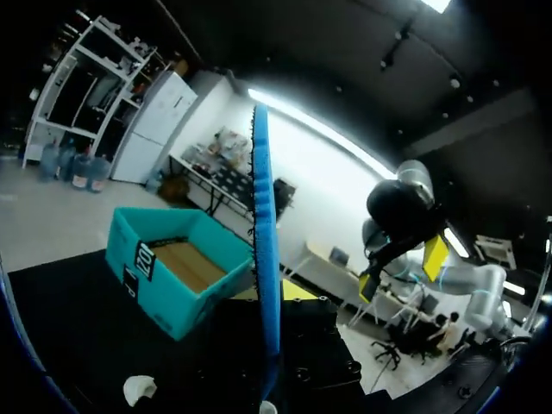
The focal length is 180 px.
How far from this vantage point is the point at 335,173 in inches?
119.94

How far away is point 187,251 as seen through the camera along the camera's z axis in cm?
63.0

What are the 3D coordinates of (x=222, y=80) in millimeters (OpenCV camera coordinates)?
(-1049, -2512, 2693)

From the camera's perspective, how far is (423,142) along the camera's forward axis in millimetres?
1840

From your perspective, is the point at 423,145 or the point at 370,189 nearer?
the point at 423,145

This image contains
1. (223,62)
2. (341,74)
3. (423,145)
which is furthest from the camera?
(223,62)

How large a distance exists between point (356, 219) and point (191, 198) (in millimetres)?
3161

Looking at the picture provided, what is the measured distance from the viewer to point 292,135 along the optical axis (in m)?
3.141

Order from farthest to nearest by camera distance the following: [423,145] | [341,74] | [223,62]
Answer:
[223,62]
[341,74]
[423,145]

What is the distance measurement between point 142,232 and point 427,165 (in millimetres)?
3776

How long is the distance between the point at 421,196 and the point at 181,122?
11.565 feet

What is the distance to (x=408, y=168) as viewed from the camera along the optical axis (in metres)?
0.318

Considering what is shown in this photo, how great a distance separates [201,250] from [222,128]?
330.0cm

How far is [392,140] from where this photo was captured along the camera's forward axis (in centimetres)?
258.5

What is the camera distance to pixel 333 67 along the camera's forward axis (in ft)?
6.771

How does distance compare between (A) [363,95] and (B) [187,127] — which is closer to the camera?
(A) [363,95]

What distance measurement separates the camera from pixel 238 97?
3.307 m

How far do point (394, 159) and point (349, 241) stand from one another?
1.669 m

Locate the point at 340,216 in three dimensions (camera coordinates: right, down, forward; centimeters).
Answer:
(109.1, 6.6, 302.2)

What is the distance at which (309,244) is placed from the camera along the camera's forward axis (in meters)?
2.935

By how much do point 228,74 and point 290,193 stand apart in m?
2.649

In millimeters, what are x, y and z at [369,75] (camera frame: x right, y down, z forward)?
(1312, -1945, 1788)
